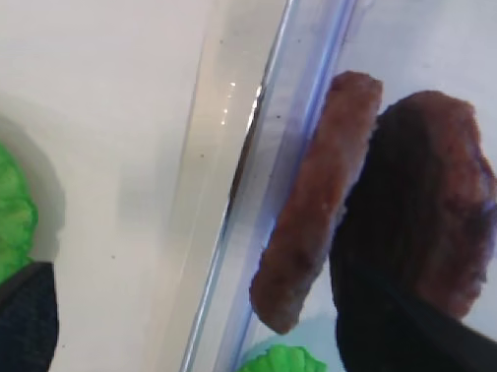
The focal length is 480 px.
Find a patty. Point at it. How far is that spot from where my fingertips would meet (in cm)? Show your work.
Where the fingertips would meet: at (196, 292), depth: about 12.2 cm
Patty: at (295, 254), depth: about 12.9 cm
Ahead = object depth - fingertip depth = 12.9 - 12.2 = 0.7 cm
Right of the fingertips: about 2.6 cm
Down from the fingertips: about -0.9 cm
Distance = sqrt(ahead^2 + right^2 + down^2) = sqrt(0.7^2 + 2.6^2 + (-0.9)^2) = 2.8 cm
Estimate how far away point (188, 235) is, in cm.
22.4
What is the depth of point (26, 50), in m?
0.20
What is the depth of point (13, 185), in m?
0.20
